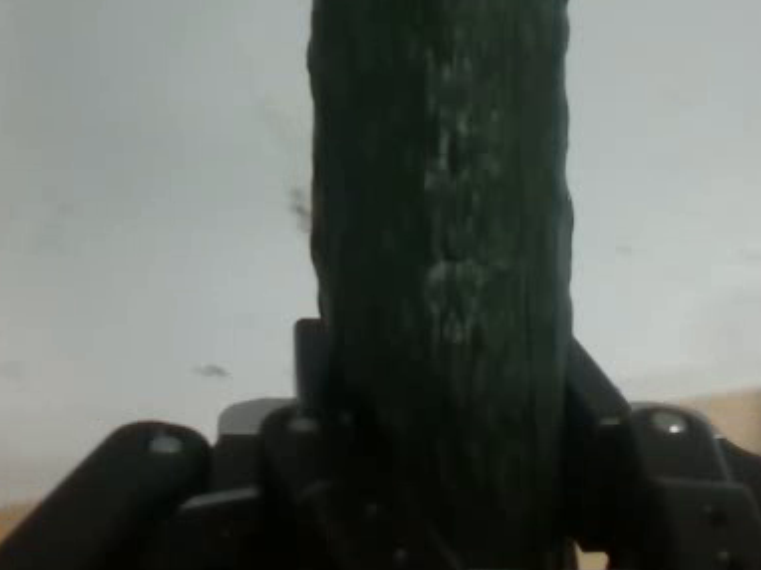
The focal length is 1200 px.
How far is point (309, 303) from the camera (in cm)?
40.7
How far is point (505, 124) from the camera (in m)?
0.137
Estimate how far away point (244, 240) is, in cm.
41.8
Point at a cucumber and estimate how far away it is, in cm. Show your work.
Pixel: (443, 218)
Opposite edges: (315, 128), (566, 130)
Size in pixels = sqrt((566 - 315)**2 + (130 - 128)**2) = 251 px
Actual size ~ 3.0 cm
Depth = focal length * actual size / size in pixels = 1200 * 3.0 / 251 = 14.3 cm
